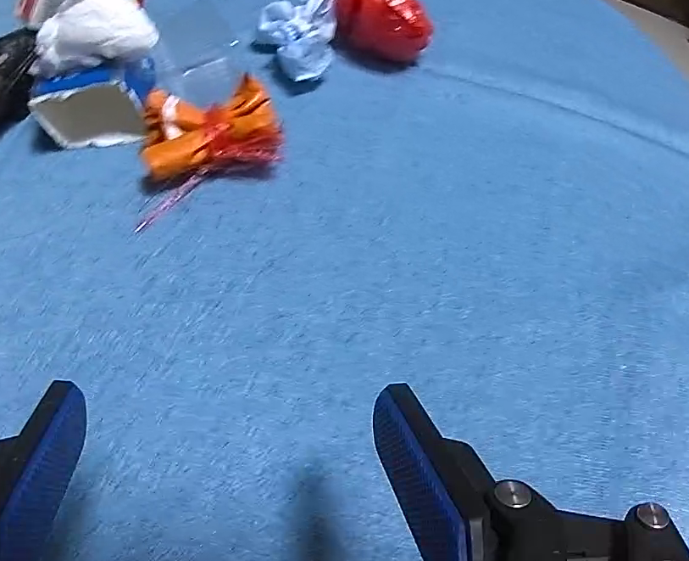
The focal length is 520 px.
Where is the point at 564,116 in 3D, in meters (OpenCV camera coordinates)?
(0.142, -0.097, 0.294)

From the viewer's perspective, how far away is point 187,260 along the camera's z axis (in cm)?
21.7

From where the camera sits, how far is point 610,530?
0.257ft

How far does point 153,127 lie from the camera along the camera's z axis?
0.801ft

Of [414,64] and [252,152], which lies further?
[414,64]

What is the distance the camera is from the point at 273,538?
152mm

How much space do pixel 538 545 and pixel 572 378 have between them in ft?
0.440

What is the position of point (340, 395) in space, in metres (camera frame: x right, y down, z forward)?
(-0.001, 0.041, 0.184)

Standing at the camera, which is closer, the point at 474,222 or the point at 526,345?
the point at 526,345

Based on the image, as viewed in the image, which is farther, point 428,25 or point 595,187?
point 428,25

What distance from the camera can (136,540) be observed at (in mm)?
146

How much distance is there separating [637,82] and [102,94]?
370 millimetres

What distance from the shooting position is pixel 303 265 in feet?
0.717

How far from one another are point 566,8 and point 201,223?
397 millimetres

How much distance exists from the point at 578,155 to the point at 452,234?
10.7cm

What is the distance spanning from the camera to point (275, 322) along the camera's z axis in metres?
0.201

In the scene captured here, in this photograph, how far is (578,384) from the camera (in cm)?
18.8

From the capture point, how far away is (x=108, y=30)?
22.9cm

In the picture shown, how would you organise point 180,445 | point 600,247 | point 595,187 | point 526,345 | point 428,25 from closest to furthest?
1. point 180,445
2. point 526,345
3. point 600,247
4. point 595,187
5. point 428,25

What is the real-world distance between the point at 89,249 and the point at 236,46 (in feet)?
0.633

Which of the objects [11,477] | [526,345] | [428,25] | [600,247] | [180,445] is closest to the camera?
[11,477]

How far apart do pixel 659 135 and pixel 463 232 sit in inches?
7.26

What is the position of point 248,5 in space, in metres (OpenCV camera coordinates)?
(-0.069, -0.223, 0.377)
